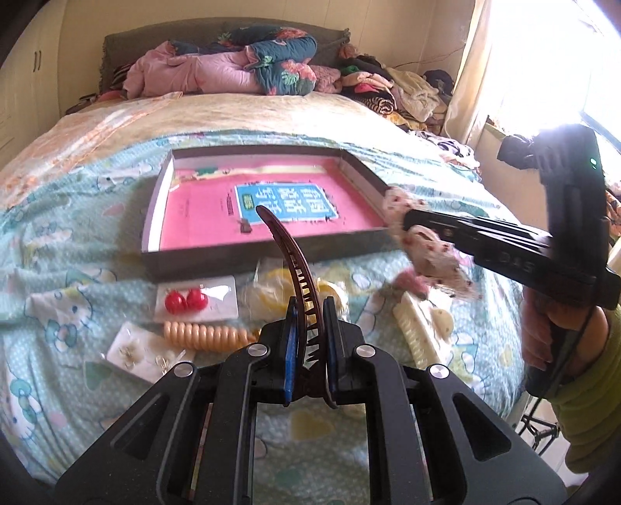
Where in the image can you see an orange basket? This image doesn't seem to have an orange basket in it.
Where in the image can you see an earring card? (210, 301)
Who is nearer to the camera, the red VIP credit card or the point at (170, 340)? I don't see any red VIP credit card in this image.
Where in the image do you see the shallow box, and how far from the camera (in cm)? (155, 202), 21.9 cm
